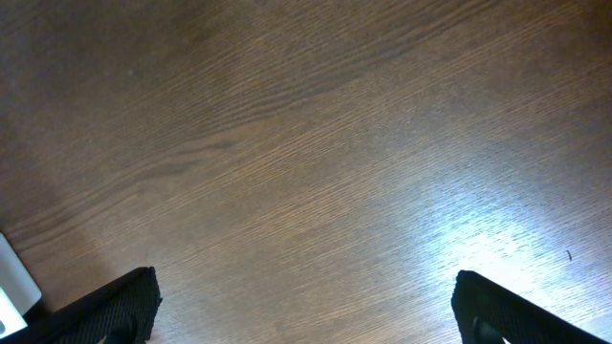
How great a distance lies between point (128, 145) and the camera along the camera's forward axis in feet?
0.922

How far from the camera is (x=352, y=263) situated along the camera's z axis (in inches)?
11.34

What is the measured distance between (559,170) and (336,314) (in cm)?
23.6

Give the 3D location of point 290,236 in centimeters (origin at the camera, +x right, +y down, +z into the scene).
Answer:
(-1.2, 6.1, 28.7)

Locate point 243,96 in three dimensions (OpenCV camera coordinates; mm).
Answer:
(-51, -64, 266)

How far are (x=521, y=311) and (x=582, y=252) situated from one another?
291mm

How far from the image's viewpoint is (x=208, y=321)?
30.9cm

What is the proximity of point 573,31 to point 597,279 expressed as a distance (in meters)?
0.217

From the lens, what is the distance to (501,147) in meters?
0.260

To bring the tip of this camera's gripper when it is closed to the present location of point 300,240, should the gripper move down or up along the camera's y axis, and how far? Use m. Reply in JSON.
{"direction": "down", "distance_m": 0.029}

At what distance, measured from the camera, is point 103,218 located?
0.296m

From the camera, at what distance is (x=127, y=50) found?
26.5 cm

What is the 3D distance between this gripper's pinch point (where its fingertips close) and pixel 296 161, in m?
0.184

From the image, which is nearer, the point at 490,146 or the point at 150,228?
the point at 490,146

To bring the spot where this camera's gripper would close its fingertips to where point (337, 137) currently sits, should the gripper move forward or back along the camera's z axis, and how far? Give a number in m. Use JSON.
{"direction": "forward", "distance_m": 0.172}

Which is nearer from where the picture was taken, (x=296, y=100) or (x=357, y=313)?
(x=296, y=100)

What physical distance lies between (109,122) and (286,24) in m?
0.180

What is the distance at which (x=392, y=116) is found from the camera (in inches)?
10.28

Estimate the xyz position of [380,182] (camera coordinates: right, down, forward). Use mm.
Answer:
(67, 10, 272)

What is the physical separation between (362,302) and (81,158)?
297 millimetres

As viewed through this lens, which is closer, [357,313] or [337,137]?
[337,137]

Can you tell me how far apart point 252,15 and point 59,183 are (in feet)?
0.785

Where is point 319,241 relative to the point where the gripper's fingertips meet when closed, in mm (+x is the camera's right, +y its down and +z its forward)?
(15, 30, 191)

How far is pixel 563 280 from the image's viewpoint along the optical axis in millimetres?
279

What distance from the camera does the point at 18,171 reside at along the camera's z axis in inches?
11.52
